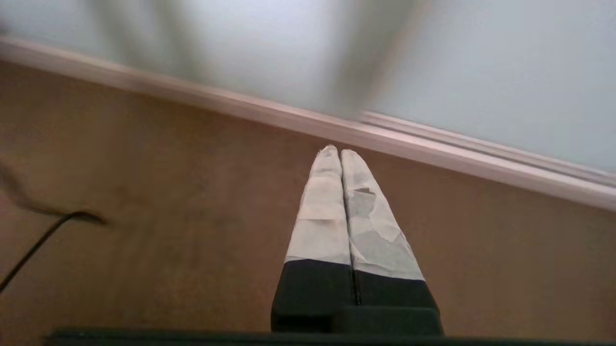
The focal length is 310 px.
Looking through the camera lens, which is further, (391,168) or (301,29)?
(391,168)

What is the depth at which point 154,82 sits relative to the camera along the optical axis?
74.7 cm

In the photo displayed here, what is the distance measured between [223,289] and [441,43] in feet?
2.08

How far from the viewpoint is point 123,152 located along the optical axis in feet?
2.44

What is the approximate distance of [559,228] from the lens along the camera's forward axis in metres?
0.89

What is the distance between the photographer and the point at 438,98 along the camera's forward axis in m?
0.61

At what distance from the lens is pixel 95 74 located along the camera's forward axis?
0.75 meters

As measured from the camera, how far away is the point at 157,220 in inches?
27.46

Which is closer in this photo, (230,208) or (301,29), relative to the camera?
(301,29)

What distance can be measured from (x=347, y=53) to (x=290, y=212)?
0.39 m

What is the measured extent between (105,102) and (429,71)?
0.78m

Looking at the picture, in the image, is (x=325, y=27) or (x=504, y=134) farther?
(x=504, y=134)

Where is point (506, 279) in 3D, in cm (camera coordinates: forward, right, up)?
(80.6, 51.5, -27.3)

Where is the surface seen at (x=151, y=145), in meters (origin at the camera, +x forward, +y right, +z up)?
(0.758, -0.395, 0.076)

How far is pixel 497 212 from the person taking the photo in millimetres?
878

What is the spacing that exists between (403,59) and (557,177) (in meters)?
0.59

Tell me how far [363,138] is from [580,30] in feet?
1.48

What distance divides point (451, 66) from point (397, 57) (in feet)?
0.31

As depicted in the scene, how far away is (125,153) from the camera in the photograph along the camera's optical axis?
0.74 meters

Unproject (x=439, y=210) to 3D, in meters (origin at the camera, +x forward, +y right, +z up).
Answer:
(0.853, 0.357, -0.095)

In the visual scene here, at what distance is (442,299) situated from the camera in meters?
0.76
